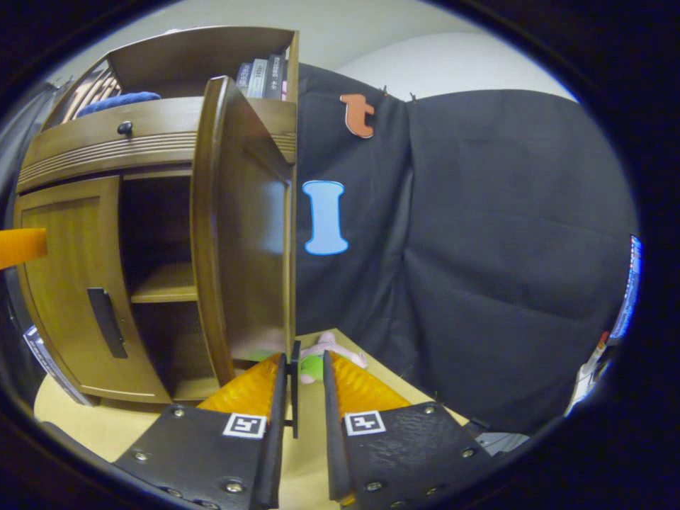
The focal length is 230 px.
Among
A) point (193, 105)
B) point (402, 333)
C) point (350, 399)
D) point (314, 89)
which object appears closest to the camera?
point (350, 399)

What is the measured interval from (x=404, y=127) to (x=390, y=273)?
2.760 feet

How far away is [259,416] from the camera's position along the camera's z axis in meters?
0.06

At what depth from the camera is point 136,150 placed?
0.586 feet

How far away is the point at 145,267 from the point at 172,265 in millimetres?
71

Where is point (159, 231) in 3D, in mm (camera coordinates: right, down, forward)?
(-459, -75, 445)

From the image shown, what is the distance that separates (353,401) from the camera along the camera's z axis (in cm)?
8.1

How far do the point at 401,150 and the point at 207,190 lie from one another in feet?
3.49

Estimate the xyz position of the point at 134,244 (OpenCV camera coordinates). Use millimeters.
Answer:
(-524, -38, 405)

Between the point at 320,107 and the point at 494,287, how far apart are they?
1031 millimetres

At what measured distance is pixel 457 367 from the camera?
0.78 m

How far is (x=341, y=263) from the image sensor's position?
890 mm

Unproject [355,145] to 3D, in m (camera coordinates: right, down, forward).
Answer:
(0.084, -0.518, 0.850)

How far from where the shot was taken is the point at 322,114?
748 mm

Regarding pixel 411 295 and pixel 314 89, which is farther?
pixel 411 295

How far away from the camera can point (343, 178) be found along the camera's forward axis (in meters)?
0.84

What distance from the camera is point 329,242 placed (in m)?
0.84

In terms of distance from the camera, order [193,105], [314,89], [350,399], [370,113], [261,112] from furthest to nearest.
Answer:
[370,113], [314,89], [261,112], [193,105], [350,399]

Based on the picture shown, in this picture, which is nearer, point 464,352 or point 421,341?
point 464,352

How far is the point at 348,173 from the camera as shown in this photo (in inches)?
33.29

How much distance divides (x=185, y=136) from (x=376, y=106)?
1.01m

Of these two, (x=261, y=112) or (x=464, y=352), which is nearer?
(x=261, y=112)

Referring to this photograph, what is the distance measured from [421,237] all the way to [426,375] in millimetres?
744
